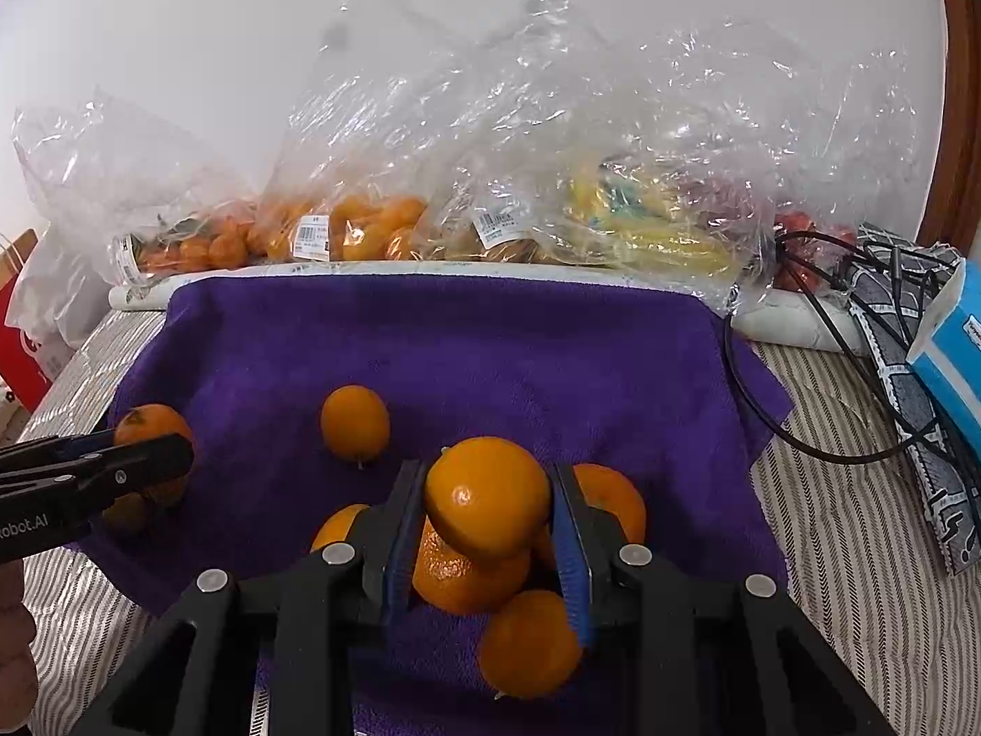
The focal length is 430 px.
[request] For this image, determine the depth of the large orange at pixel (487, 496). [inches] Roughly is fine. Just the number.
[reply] 4
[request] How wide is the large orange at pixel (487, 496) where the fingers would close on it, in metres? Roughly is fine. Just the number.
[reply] 0.03
